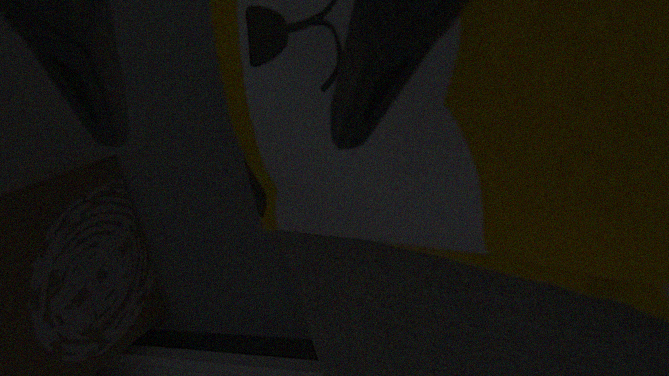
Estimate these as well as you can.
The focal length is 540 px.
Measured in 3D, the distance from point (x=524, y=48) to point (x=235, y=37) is 8.8 cm.
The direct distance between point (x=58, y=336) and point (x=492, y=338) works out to 54.0 cm.
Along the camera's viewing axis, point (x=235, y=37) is 17.4 cm out.
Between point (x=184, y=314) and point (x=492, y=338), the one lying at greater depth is point (x=184, y=314).
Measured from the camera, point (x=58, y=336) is 56.5 cm away.
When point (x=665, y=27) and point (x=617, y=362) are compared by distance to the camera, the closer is point (x=665, y=27).
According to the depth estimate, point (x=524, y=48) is 12.9 cm from the camera.
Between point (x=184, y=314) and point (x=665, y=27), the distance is 70.4 cm.
